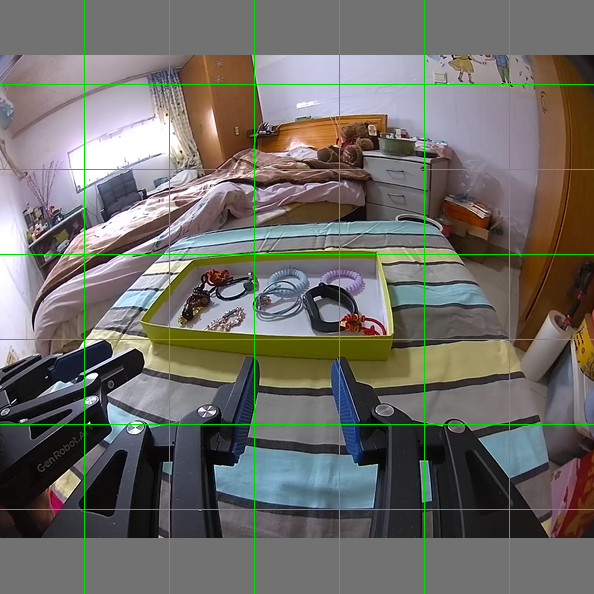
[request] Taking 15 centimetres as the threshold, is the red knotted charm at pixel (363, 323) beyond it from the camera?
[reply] yes
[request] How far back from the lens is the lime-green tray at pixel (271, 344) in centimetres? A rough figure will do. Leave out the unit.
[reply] 22
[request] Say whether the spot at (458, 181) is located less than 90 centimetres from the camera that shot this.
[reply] no
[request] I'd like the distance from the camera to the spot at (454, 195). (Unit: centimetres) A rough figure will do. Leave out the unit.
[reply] 120
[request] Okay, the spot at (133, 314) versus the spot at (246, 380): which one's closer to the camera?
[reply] spot at (246, 380)
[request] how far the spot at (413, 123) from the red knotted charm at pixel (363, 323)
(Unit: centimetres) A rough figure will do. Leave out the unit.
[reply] 169
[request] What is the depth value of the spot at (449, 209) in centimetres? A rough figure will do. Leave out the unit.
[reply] 115
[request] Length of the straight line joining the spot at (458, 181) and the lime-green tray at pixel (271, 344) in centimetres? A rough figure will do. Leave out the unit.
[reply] 157
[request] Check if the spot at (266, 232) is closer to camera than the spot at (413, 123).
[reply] yes
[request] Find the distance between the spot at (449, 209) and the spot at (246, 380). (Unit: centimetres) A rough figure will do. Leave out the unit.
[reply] 148
